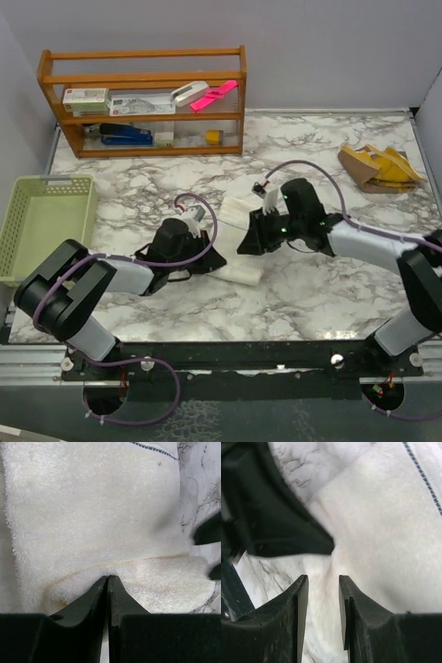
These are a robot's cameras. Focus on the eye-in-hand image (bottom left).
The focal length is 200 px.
Query: Given the gripper's current pointing direction, how far ahead of the fingertips is the white towel near (95, 511)? Answer in centimeters. Format: JSON
Result: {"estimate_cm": 3.1}
Query: gripper axis vs the white towel near (95, 511): inside 2 centimeters? Format: JSON
Result: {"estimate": false}
